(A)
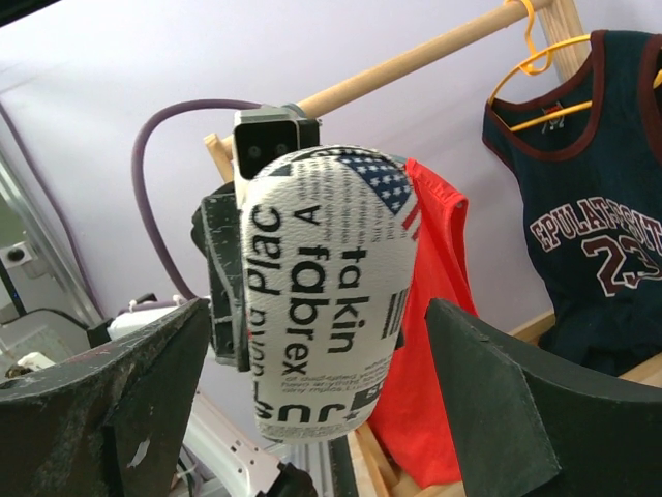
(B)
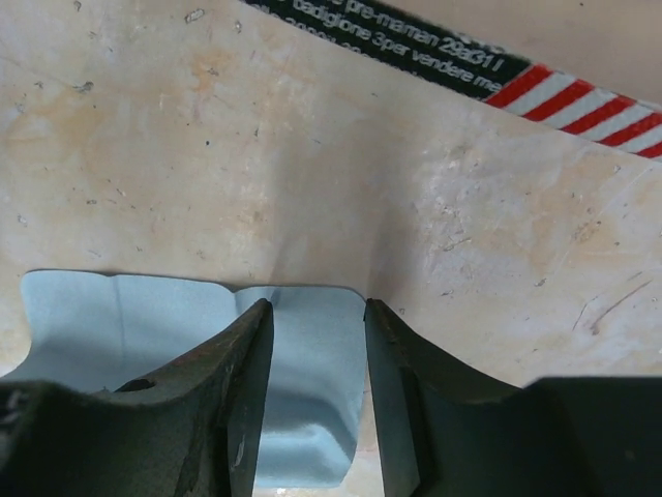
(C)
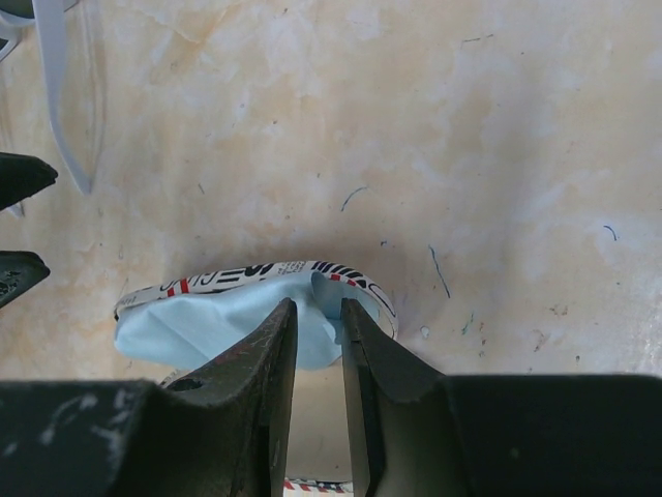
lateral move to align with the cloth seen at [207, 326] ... 0.052 metres left
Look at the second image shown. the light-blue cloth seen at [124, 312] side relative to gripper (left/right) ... Left
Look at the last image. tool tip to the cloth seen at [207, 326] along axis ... 0.012 metres
